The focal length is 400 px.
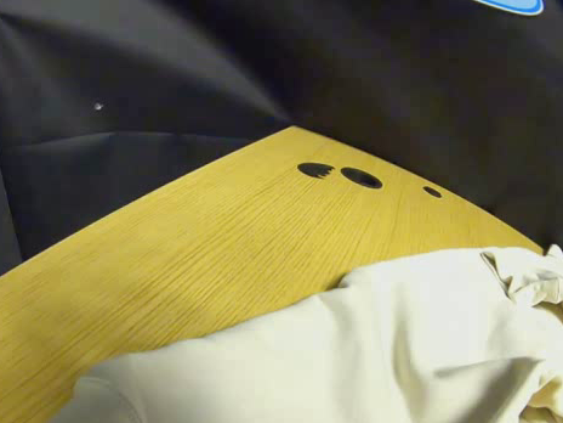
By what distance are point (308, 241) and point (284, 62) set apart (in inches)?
14.39

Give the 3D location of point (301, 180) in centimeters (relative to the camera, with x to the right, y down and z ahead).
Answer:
(2.4, -3.9, 44.0)

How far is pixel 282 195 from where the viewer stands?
15.49 inches

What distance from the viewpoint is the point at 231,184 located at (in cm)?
39.0

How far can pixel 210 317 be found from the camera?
21.6 centimetres

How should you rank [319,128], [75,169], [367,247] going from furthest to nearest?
[319,128]
[75,169]
[367,247]

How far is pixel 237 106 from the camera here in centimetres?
60.7

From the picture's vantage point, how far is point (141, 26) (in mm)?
516

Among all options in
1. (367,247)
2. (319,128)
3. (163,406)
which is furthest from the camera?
(319,128)

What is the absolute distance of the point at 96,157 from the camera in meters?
0.548

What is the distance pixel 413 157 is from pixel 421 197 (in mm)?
104

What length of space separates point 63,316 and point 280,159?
1.162 feet

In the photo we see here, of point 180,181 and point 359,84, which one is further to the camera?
point 359,84

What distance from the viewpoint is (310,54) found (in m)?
0.536

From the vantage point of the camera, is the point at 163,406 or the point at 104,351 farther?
the point at 104,351

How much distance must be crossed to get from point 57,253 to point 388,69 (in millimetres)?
492

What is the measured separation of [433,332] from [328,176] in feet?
0.865

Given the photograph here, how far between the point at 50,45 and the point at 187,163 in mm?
302

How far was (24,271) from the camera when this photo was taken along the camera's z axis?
20.5 centimetres

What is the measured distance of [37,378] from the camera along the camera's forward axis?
14.0 centimetres

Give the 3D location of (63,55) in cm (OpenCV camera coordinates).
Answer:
(-27.8, -28.4, 47.6)

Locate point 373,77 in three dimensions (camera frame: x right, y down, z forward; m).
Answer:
(0.149, -0.219, 0.524)

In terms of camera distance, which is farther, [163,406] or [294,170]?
[294,170]
